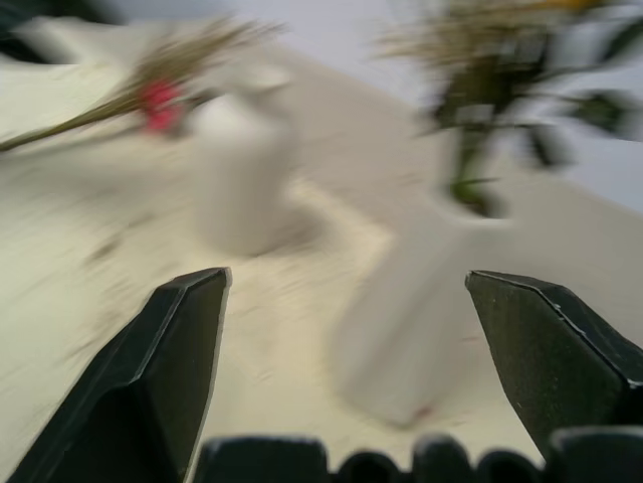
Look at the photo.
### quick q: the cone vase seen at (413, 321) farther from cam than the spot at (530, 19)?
Yes

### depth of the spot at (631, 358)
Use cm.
6.2 centimeters

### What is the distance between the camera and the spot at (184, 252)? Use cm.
30.4 centimeters

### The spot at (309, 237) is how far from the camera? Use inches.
13.9 inches

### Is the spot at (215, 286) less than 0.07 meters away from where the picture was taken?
No

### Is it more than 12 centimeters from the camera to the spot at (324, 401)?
Yes

